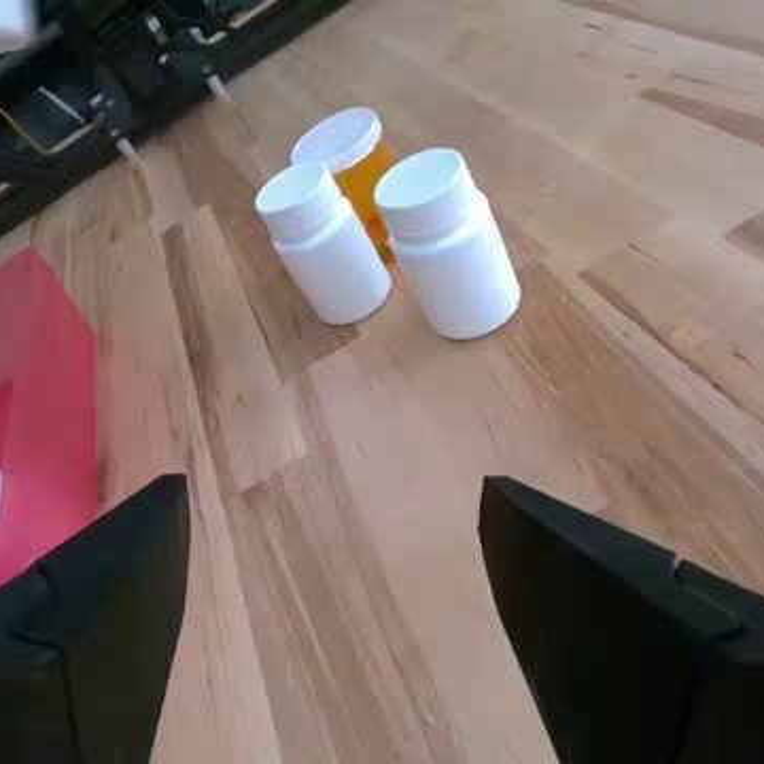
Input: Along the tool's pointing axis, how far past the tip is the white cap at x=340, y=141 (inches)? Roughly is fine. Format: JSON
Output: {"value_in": 10}
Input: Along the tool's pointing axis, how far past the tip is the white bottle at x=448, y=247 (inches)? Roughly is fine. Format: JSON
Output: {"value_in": 6}
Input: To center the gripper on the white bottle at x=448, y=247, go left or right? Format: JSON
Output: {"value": "right"}
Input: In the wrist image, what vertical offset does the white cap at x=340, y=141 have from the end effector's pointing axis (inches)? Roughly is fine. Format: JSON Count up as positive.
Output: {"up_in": 2}
